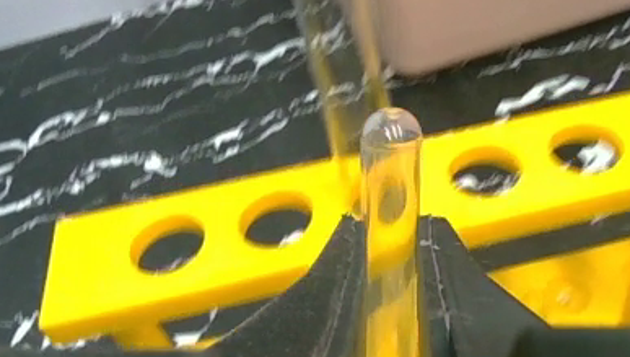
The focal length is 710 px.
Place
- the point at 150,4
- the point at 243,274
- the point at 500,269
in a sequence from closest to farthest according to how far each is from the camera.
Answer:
1. the point at 243,274
2. the point at 500,269
3. the point at 150,4

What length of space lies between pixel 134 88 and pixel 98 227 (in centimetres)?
22.1

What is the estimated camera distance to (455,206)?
200 millimetres

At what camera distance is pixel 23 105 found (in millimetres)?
438

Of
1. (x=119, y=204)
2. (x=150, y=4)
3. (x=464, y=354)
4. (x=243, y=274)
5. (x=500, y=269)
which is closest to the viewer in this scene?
(x=464, y=354)

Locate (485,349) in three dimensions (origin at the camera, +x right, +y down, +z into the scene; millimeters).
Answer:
(19, 19, 76)

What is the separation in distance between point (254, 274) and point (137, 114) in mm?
237

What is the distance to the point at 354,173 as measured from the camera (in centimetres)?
21.3

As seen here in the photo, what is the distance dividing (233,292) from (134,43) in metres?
0.306

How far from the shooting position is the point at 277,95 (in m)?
0.402

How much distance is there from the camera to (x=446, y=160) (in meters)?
0.214

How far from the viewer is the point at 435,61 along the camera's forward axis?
1.222 ft

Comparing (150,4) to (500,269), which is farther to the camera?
(150,4)

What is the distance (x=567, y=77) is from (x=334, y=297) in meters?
0.308

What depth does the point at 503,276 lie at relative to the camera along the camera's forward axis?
0.886 feet

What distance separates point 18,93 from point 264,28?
5.97 inches

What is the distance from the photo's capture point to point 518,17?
36.6cm

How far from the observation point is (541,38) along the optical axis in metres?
0.389

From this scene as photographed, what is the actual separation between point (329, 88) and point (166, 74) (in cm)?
11.1

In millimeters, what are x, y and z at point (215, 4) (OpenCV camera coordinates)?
(-65, -118, 482)

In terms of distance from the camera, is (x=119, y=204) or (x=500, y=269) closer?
(x=500, y=269)

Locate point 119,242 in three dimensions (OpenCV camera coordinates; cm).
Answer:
(-5.6, 1.8, 21.6)

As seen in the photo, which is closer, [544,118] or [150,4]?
[544,118]
